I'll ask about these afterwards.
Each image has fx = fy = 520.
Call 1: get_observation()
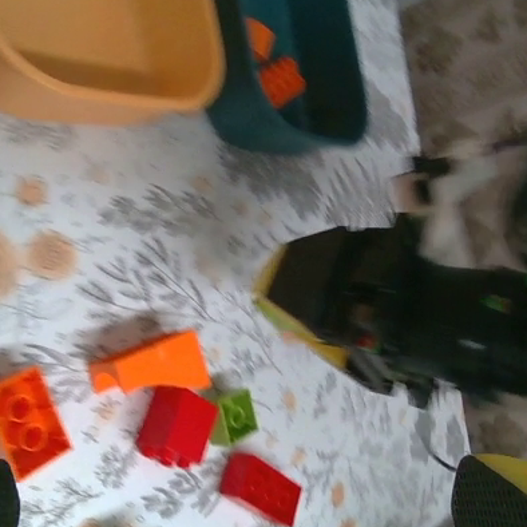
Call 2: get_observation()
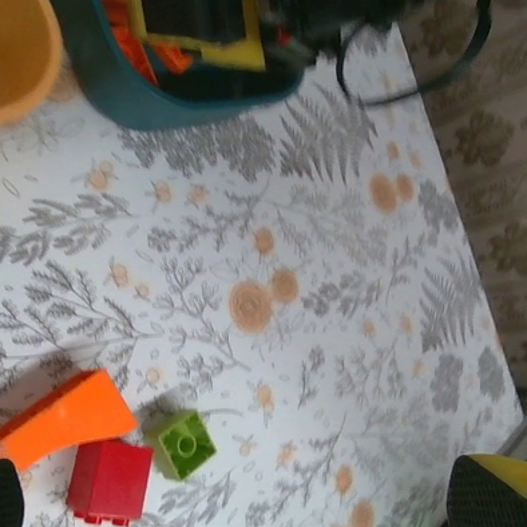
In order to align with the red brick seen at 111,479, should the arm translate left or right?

Left

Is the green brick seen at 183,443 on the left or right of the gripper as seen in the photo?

Left

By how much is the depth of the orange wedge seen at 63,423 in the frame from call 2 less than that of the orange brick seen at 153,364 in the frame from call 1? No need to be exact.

0.04 m

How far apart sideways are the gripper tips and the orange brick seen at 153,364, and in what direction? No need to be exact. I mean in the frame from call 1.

Left: 0.04 m

